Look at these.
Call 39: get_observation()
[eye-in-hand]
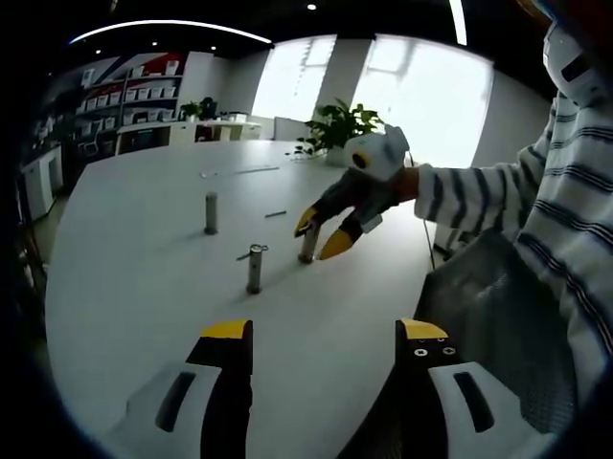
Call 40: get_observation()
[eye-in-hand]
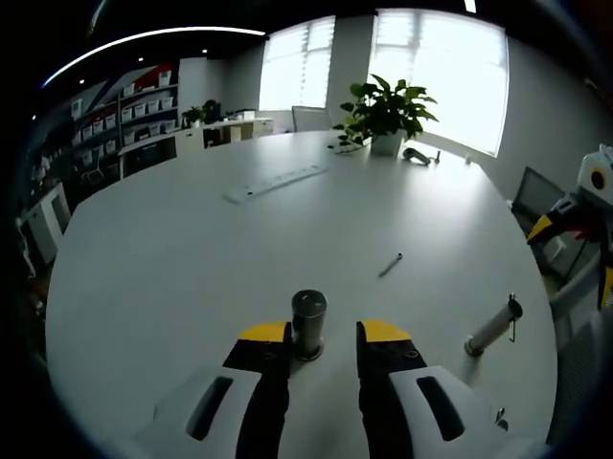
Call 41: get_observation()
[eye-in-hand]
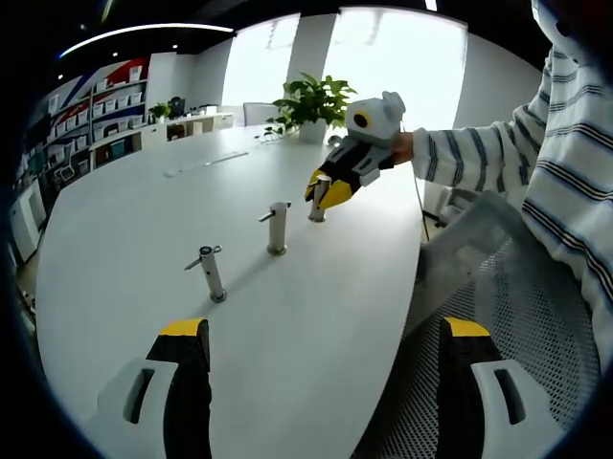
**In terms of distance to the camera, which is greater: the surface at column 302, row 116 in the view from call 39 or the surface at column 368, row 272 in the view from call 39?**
The surface at column 302, row 116 in the view from call 39.

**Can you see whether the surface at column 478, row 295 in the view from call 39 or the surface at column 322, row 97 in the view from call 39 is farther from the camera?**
the surface at column 322, row 97 in the view from call 39

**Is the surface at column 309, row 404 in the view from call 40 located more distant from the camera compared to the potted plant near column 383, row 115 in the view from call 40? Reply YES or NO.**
NO

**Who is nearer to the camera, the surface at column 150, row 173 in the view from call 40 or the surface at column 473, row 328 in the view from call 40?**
Pretty sure it's the surface at column 473, row 328 in the view from call 40.

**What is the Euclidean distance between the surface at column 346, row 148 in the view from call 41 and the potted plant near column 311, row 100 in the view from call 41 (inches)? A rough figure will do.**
I get 28 inches.

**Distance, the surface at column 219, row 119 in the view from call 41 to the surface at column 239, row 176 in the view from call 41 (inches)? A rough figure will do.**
approx 115 inches

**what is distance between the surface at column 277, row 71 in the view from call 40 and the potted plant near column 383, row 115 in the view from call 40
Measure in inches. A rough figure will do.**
137 inches

